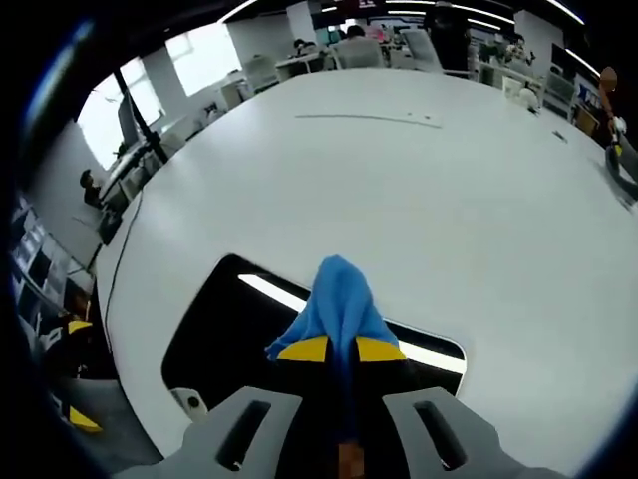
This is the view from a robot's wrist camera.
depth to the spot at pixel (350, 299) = 11.6 centimeters
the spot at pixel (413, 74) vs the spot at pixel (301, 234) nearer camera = the spot at pixel (301, 234)
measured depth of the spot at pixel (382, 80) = 49.7 centimeters
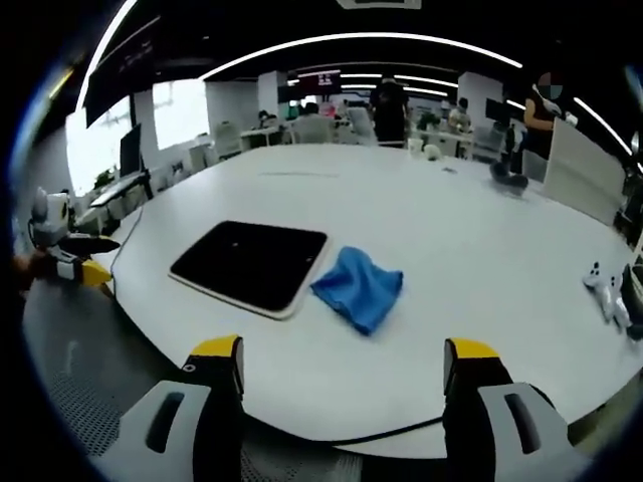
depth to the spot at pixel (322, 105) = 238.7 centimeters
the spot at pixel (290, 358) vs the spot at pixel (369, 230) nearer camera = the spot at pixel (290, 358)
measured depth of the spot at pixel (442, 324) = 18.6 centimeters
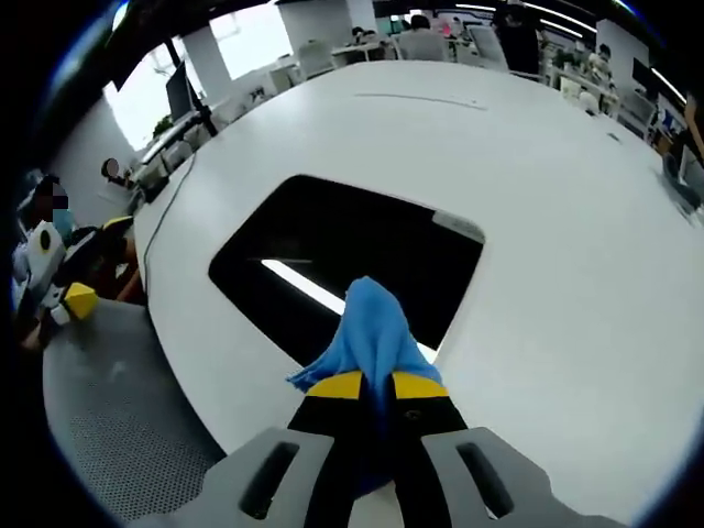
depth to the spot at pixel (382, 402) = 9.5 centimeters
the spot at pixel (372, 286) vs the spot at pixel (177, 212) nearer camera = the spot at pixel (372, 286)
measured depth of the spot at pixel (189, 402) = 13.2 centimeters
